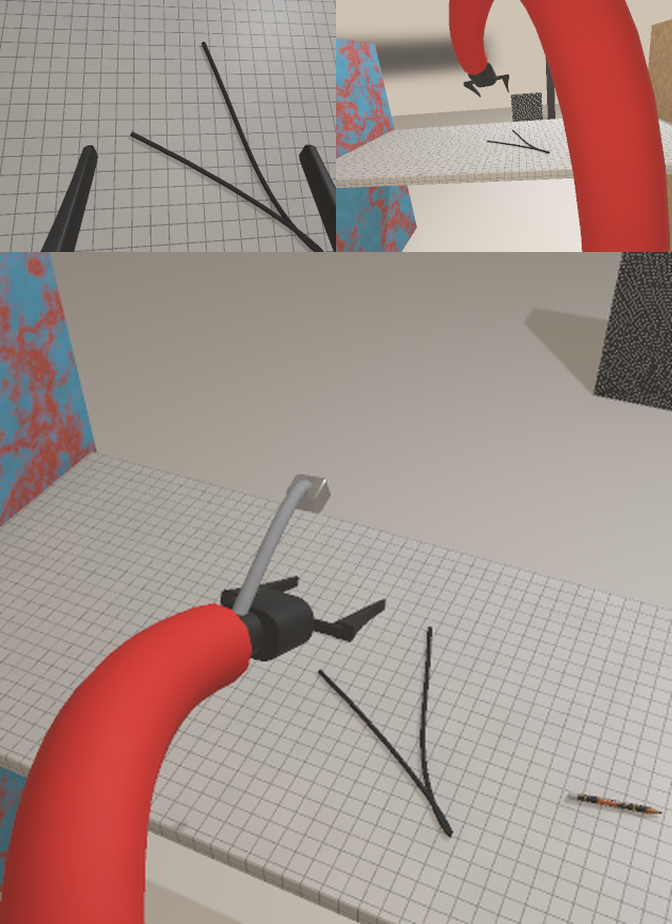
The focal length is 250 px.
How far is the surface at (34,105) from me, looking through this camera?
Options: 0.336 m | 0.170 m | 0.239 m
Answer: 0.336 m
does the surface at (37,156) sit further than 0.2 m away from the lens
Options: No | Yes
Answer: Yes
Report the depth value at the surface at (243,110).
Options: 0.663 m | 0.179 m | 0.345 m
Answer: 0.345 m
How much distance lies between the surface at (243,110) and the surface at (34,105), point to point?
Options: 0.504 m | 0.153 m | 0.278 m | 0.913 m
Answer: 0.278 m
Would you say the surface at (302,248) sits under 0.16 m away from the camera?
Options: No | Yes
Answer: No
